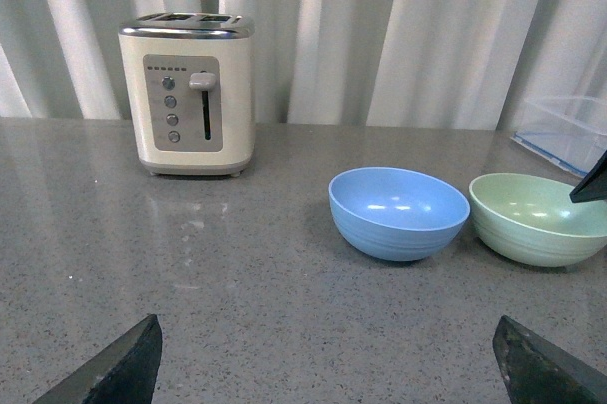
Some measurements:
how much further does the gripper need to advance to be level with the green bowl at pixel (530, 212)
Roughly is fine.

33 centimetres.

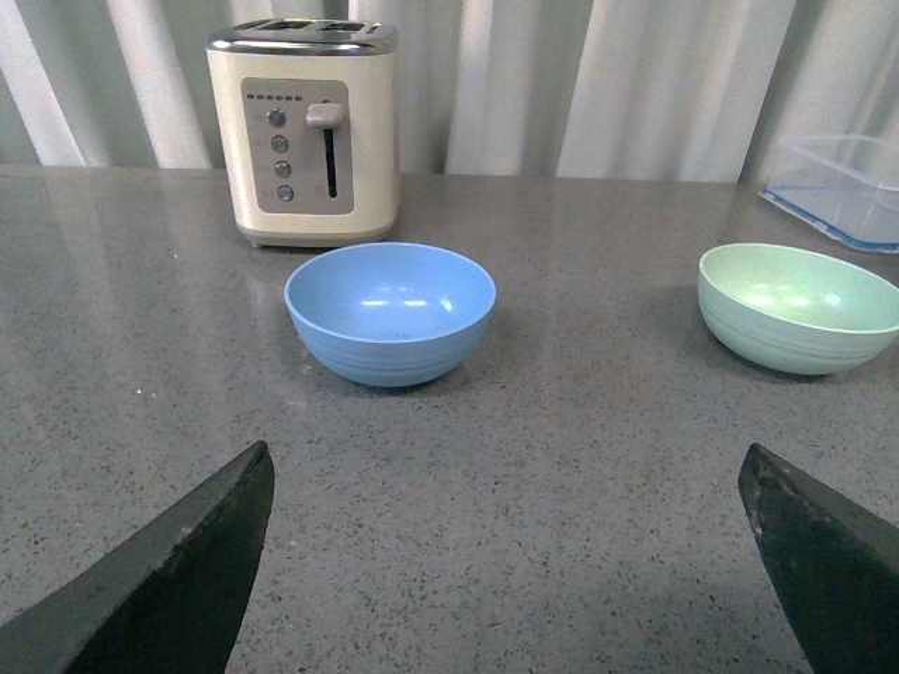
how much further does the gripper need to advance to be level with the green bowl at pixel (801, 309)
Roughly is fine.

32 centimetres.

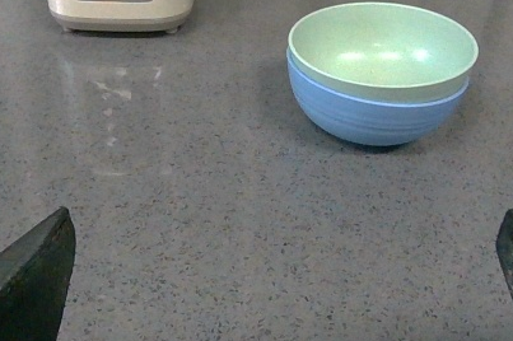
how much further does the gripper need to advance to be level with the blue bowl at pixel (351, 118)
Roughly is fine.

23 centimetres.

